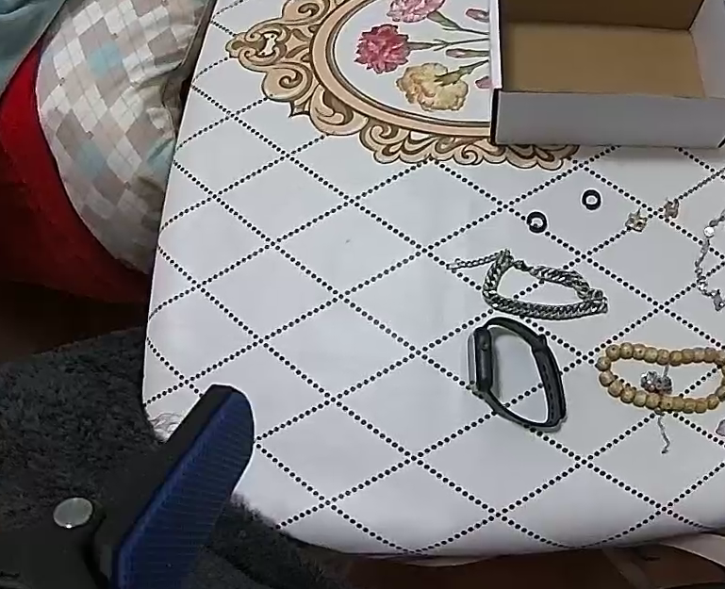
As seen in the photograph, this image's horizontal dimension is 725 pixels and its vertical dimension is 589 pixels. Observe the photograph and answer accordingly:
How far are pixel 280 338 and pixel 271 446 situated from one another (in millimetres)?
72

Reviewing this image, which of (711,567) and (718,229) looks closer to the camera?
(718,229)

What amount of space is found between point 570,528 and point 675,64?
1.167 feet

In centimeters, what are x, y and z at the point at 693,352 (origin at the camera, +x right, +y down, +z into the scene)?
(21.0, 4.3, 32.9)

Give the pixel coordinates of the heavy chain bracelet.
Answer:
[545,289]

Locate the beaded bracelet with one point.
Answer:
(667, 377)

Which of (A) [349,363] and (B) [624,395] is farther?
(A) [349,363]

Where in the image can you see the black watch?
(519, 374)

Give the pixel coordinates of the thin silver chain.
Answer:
[724, 256]

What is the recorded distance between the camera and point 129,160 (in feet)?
1.488

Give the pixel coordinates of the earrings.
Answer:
(637,220)

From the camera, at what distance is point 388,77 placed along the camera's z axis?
1.381 feet

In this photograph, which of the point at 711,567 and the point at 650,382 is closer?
the point at 650,382

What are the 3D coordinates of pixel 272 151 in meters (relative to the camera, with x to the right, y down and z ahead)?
(-0.069, -0.105, 0.422)

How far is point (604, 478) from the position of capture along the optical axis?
33.0 cm

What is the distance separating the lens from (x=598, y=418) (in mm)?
339

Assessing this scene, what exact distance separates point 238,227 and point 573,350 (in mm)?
246

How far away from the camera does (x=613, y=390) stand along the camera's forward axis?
1.103 feet

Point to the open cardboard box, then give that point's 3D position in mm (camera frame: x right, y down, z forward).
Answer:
[620,108], at (167, -121, 336)

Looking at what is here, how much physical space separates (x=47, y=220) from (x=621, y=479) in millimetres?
542

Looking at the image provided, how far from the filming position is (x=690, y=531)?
314mm

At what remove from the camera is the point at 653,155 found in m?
0.370

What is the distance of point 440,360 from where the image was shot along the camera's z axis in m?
0.366
